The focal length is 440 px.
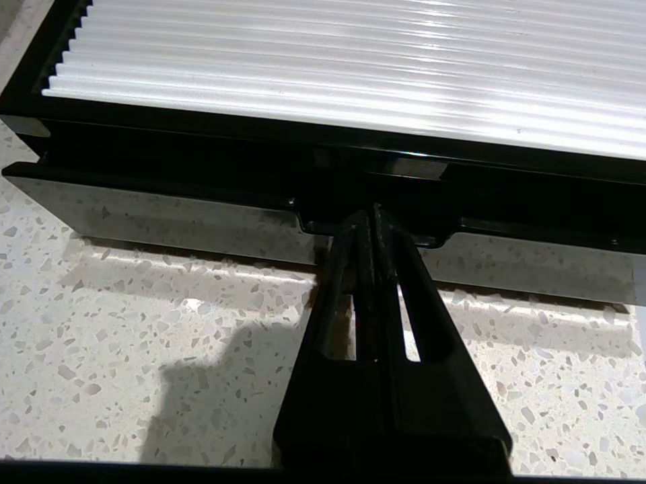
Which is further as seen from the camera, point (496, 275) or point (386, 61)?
point (496, 275)

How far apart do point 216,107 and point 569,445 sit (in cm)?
15.7

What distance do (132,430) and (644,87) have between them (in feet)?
0.64

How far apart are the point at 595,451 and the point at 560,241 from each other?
0.256ft

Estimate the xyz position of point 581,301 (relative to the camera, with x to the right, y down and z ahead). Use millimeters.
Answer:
(101, 23, 166)

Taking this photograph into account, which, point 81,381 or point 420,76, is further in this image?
point 81,381

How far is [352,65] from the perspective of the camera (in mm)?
128

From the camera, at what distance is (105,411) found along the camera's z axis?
0.15m

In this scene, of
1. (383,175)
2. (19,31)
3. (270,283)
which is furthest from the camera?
(19,31)

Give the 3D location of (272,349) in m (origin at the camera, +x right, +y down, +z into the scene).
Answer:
(-0.018, 0.039, 0.159)

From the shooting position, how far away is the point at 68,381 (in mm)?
155

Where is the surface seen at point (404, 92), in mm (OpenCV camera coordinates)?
(23, -43, 123)

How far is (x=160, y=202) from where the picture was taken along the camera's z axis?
0.14 meters

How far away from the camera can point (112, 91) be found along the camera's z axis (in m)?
0.12

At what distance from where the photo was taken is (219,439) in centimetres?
14.6

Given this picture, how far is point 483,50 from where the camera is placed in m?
0.13

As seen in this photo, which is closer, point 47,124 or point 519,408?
point 47,124

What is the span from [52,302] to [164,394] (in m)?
0.06

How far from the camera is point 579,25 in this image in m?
0.14

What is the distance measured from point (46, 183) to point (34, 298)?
59mm

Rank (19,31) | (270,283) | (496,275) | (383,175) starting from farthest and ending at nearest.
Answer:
(19,31)
(270,283)
(496,275)
(383,175)

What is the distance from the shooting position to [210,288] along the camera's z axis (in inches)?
6.66
